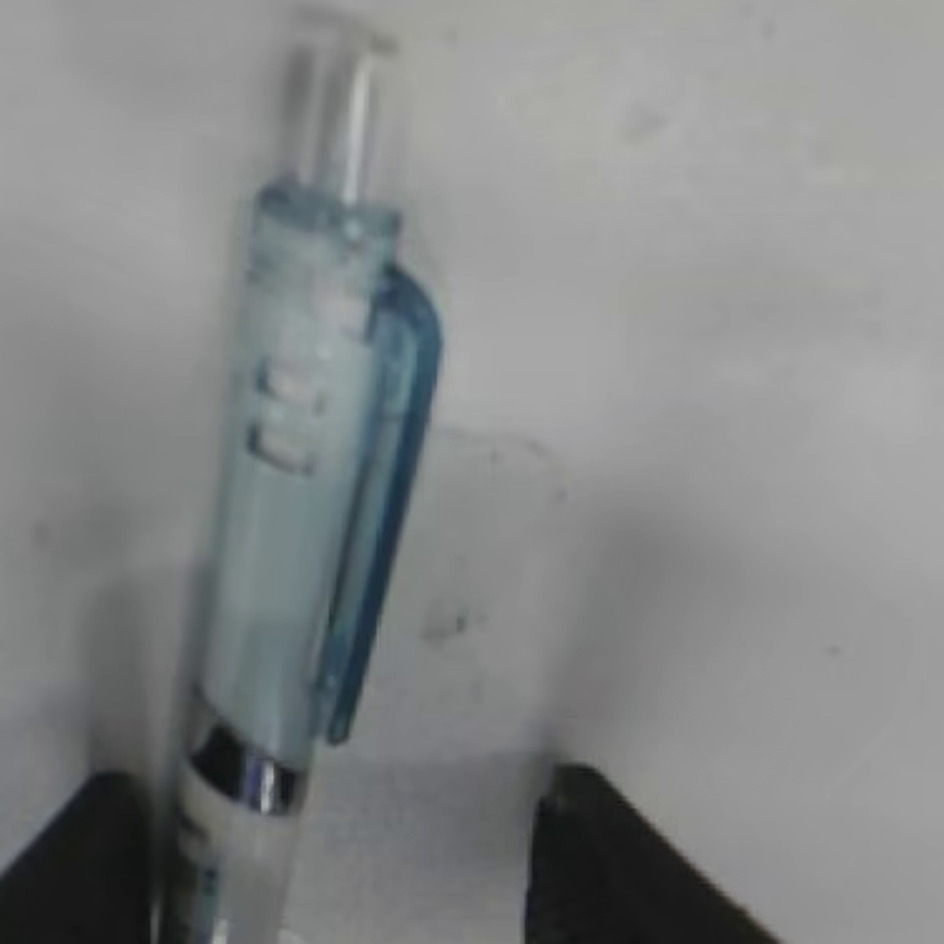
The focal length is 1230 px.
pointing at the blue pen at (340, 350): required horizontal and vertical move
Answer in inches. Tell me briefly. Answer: Slide 0.0 inches right and 1.9 inches up.
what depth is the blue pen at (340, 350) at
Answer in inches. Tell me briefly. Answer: Looks like 3.7 inches.
